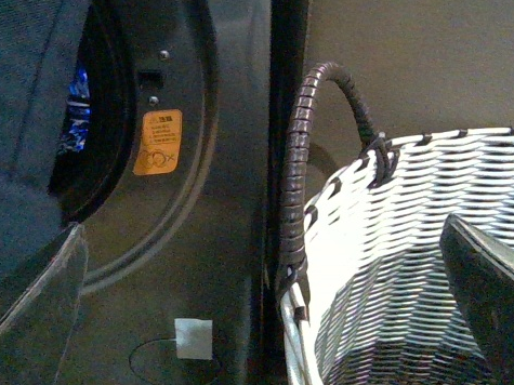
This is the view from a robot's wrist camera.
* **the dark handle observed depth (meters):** 0.20
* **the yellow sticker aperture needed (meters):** 0.03
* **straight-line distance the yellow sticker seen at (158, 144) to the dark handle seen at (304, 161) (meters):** 0.18
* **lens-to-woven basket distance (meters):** 0.36
